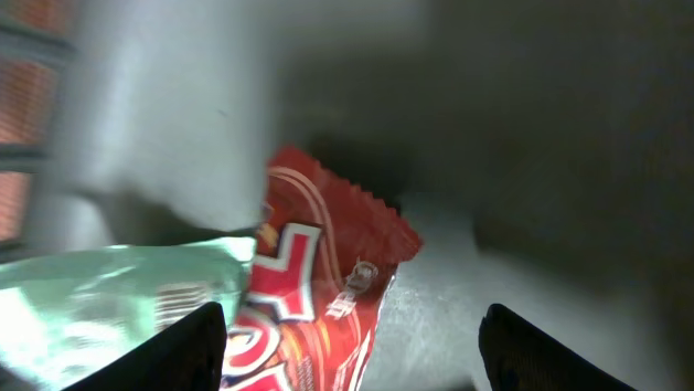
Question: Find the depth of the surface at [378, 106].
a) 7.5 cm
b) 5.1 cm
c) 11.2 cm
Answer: c)

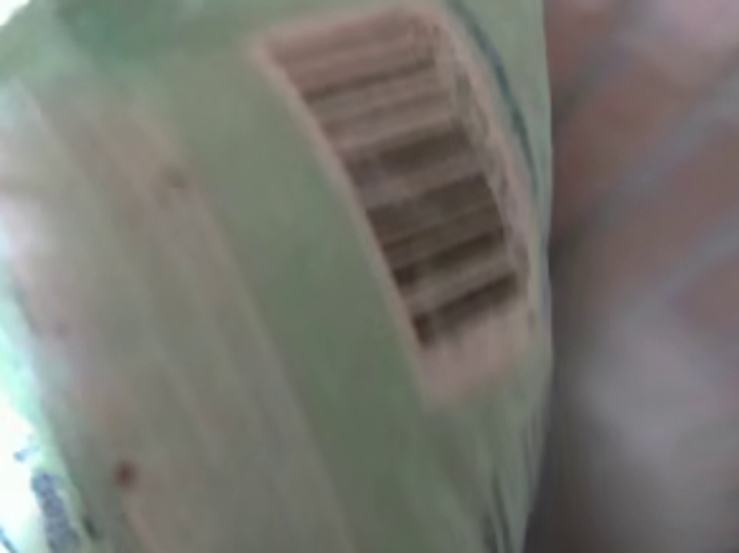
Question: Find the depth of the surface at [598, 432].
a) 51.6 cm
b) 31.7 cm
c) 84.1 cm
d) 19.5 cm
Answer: b)

